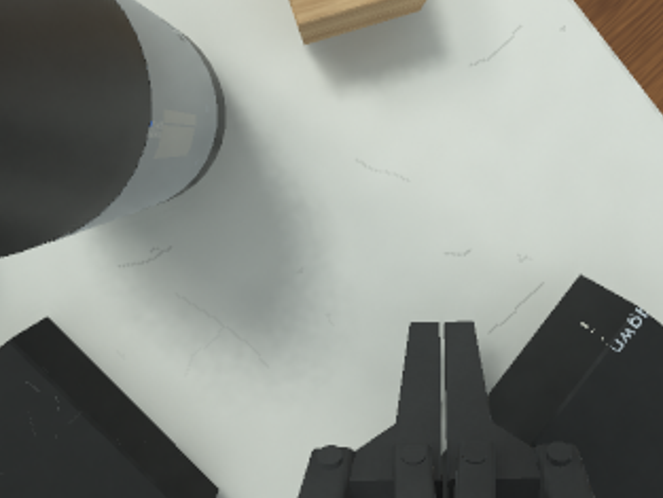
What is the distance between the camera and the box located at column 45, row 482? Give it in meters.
Roughly 0.196 m
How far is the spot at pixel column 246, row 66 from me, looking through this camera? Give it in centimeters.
Roughly 20.4 cm
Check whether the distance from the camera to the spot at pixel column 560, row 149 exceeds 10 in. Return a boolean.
False
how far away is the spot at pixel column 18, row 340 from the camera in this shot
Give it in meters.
Roughly 0.193 m
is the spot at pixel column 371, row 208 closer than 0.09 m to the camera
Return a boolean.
False
